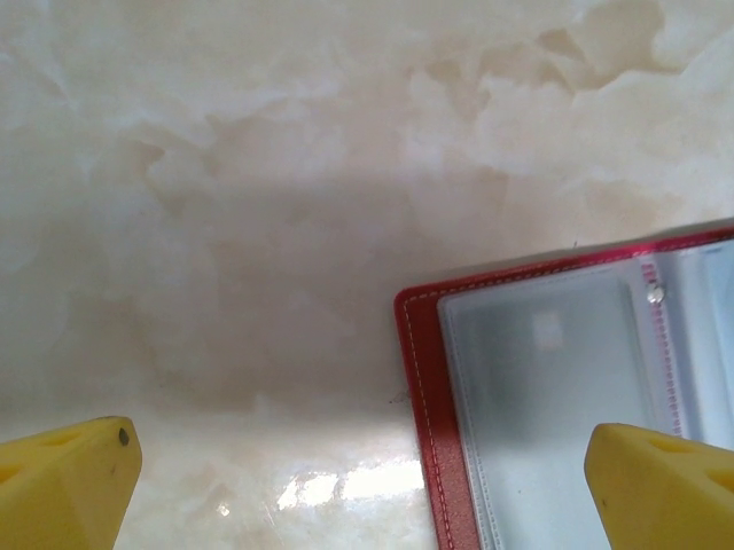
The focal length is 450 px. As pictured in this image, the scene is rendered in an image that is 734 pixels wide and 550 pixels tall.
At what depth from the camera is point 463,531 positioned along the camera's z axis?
142 millimetres

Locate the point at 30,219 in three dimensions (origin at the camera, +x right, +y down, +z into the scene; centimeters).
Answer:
(-10.2, -1.8, 13.8)

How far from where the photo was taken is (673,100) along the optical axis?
0.141 meters

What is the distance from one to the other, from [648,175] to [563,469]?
0.097 m

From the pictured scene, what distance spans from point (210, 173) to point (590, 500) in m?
0.158

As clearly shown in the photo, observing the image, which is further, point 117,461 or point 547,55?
point 547,55

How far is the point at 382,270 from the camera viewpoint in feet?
0.461

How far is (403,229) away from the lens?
0.140 m

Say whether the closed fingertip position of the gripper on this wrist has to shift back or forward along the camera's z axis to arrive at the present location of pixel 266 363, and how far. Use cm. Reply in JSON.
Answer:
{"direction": "forward", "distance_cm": 4.7}

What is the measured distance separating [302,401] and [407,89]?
0.102 m

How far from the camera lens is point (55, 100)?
138 millimetres

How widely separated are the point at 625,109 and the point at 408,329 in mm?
97

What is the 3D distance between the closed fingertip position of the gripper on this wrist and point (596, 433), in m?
0.048

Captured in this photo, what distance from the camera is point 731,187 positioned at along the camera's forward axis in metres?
0.142

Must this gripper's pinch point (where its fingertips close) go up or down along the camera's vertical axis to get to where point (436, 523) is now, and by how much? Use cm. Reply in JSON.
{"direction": "down", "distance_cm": 4.3}

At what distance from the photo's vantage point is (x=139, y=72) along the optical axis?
138 millimetres

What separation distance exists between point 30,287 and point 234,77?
9.1cm

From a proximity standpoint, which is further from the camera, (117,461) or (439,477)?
(439,477)

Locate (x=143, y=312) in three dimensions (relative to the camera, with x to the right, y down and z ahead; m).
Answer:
(-0.067, 0.010, 0.140)

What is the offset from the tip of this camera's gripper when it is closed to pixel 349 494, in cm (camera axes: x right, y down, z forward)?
(-0.4, 3.4, 4.8)

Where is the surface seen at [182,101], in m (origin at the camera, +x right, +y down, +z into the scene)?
(-0.055, -0.055, 0.138)

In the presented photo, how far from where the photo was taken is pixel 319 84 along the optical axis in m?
0.139

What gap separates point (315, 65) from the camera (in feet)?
0.456

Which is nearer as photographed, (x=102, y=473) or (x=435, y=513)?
(x=102, y=473)

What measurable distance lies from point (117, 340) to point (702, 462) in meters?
0.148
